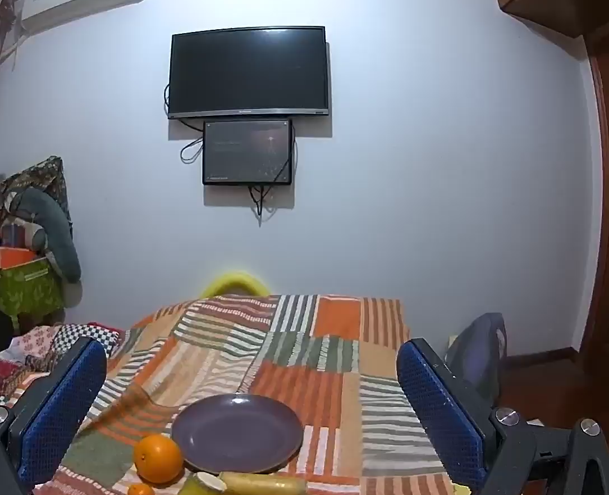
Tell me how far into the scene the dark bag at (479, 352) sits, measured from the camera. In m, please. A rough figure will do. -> About 1.4 meters
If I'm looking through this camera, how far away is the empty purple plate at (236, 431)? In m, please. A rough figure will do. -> About 0.5 meters
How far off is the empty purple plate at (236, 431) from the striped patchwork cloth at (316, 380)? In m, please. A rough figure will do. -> About 0.2 meters
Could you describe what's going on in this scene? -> Two gripper fingers with blue textured pads reach in from either side of a patchwork cloth. A round plate and some fruit sit near the front, with a pale wall behind. Cables dangle from the equipment mounted on that wall, and various belongings are piled off to the left.
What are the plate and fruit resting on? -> A striped patchwork cloth
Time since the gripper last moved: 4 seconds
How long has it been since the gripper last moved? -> It has been 4 seconds since the gripper last moved.
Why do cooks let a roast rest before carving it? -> Resting helps the meat hold on to its juices when it is cut.
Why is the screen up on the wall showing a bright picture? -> It isn't showing a picture; the screen on the wall is dark.
